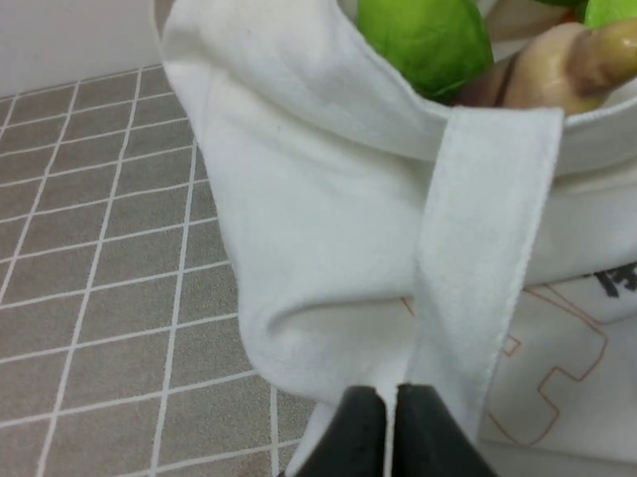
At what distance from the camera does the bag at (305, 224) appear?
About 16.5 centimetres from the camera.
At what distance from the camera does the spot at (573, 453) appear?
About 18.8 centimetres from the camera.
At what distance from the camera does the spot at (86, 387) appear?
About 33.4 centimetres from the camera.
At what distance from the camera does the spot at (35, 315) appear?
About 38.0 centimetres from the camera.
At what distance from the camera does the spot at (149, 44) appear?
About 56.6 centimetres from the camera.
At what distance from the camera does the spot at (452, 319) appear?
About 12.3 centimetres from the camera.
